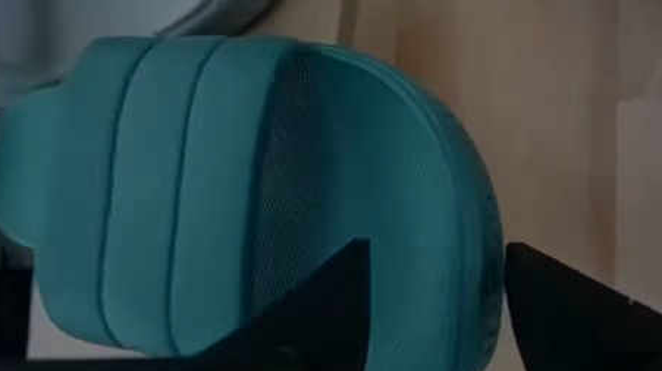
Input: Tell me whether the hand should shift up or down, as the wrist camera sees it, to point at the teal slide.
Options: down | up
Output: up
Input: How far is it, along the gripper's heading, from the fingertips to the teal slide?
Options: 3.8 cm | 2.4 cm
Output: 2.4 cm
Input: The teal slide, relative to the gripper: left side or right side?
Options: right | left
Output: left
